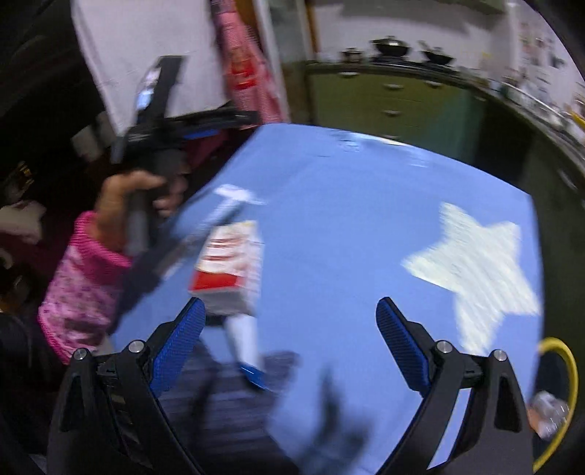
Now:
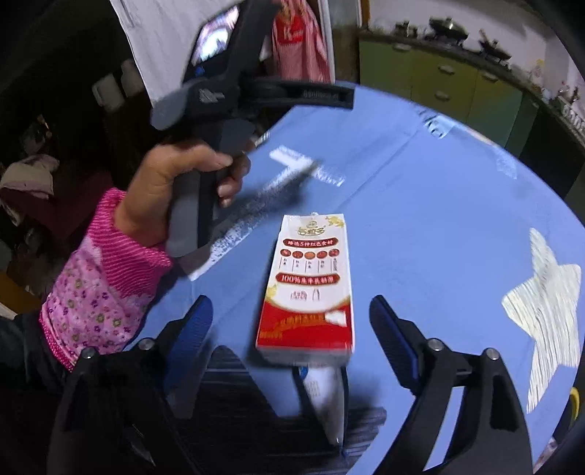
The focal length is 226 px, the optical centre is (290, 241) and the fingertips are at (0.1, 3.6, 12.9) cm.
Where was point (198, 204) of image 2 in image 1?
[146, 216]
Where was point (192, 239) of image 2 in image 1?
[143, 242]
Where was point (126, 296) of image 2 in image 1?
[100, 286]
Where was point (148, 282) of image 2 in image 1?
[114, 275]
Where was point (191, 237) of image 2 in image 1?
[142, 240]
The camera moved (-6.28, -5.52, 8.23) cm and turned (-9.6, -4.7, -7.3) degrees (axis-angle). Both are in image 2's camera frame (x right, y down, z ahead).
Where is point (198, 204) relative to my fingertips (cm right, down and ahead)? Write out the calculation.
Match in image 1: (146, 216)
Lens distortion: too large to triangulate
Depth ≈ 15.6 cm
Right of the camera ≈ -6.8 cm
Down from the camera ≈ -2.7 cm
Offset = (right, down, depth) − fingertips = (-6.8, -2.7, 15.6) − (0.1, 3.6, 12.9) = (-6.9, -6.3, 2.7) cm
Would closing now pinch that exact spot? no
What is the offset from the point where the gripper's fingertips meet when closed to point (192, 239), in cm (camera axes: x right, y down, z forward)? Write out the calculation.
Match in image 1: (143, 242)
Lens distortion: significant, but it mostly cancels in the depth
Without the rotation = (143, 242) rotated by (9.6, 4.7, 7.3) degrees = (169, 188)
Disparity in y = 188 − 239 = -51 px
Pixels from centre = 188 − 241 = -53 px
Depth = (focal length × move down − pixels from centre × move ahead) ÷ disparity = (226 × (-5.52) − (-53) × 8.23) ÷ (-51) = (-1247.52 − (-436.19)) ÷ (-51) = -811.33 ÷ (-51) = 15.9 cm
Right of the camera ≈ -7.4 cm
Down from the camera ≈ -0.1 cm
Offset = (right, down, depth) − fingertips = (-7.4, -0.1, 15.9) − (0.1, 3.6, 12.9) = (-7.5, -3.7, 3.0) cm
Would closing now pinch that exact spot? no
